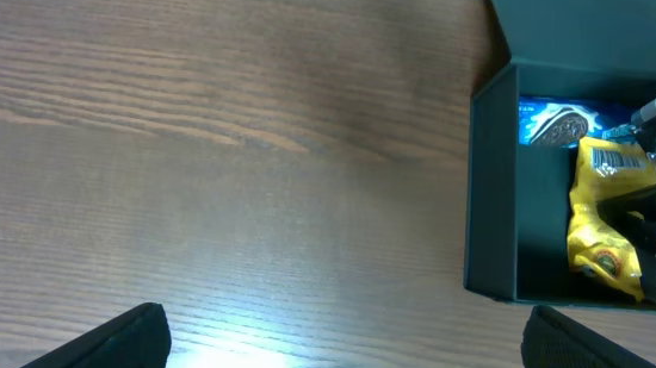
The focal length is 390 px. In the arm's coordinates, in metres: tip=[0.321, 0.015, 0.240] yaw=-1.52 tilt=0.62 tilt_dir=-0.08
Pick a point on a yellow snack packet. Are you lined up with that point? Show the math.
Yellow snack packet: at (617, 170)
Where the gripper would land if lowered vertically: (314, 270)
Offset right in the image ~ 0.251 m
Offset up in the image ~ 0.085 m
Image right, in the arm's axes = (cos(yaw), sin(yaw)) = (cos(-1.52), sin(-1.52)) = (0.051, -0.999)
Image up, in the arm's axes = (-sin(yaw), cos(yaw)) = (0.999, 0.051)
Move = offset right * image right + offset up * image up = 0.251 * (0.051, -0.999) + 0.085 * (0.999, 0.051) = (0.098, -0.246) m
Goal = tip + move = (0.321, 0.015) + (0.098, -0.246) = (0.419, -0.231) m
Distance to move = sqrt(0.098**2 + (-0.246)**2) = 0.265 m
Lined up (within 0.02 m)? 0.265 >= 0.02, so no
